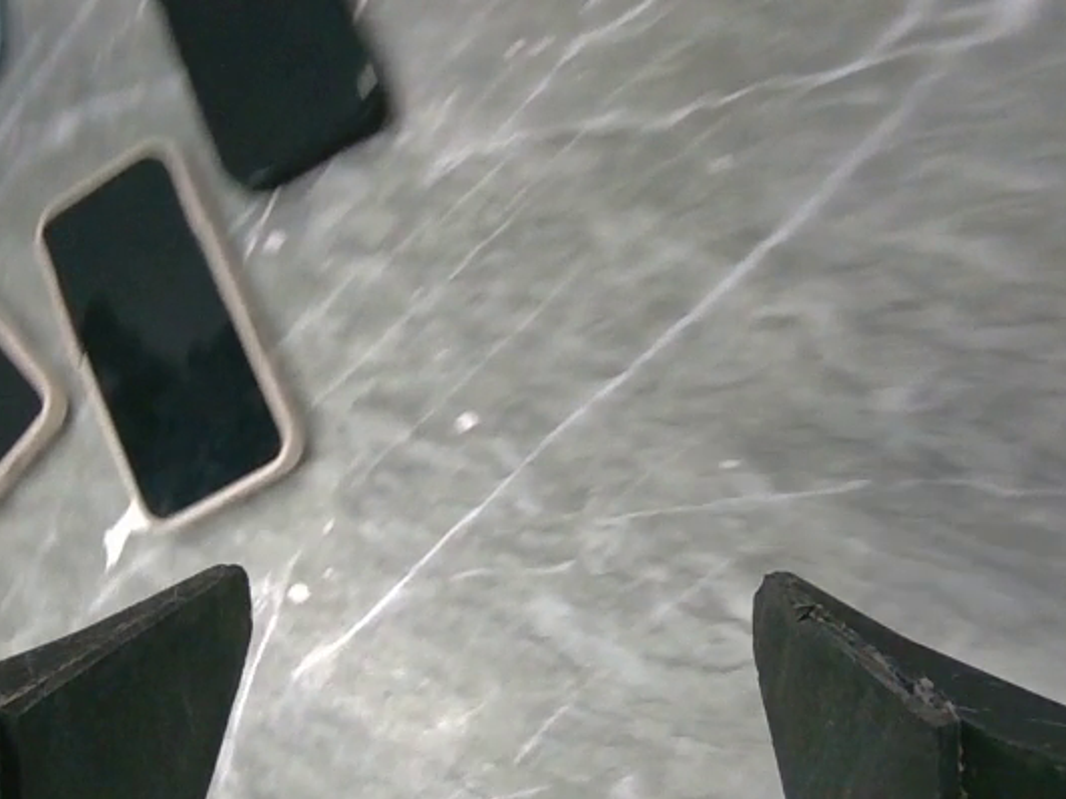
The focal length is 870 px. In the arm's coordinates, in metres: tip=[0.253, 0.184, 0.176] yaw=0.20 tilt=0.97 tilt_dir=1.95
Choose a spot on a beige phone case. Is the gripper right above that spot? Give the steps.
Beige phone case: pixel (53, 406)
Going straight down, the gripper lands at: (642, 565)
Error right in the image: about -0.244 m
Error up in the image: about 0.065 m
Image right, in the arm's axes = (cos(yaw), sin(yaw)) = (cos(0.20), sin(0.20)) = (0.980, 0.199)
Image up, in the arm's axes = (-sin(yaw), cos(yaw)) = (-0.199, 0.980)
Move = error right * image right + error up * image up = -0.244 * (0.980, 0.199) + 0.065 * (-0.199, 0.980) = (-0.252, 0.015) m
Goal = tip + move = (0.253, 0.184) + (-0.252, 0.015) = (0.001, 0.199) m
Distance to move = sqrt((-0.252)^2 + 0.015^2) = 0.252 m
Lined up (within 0.02 m)? 0.252 >= 0.02, so no
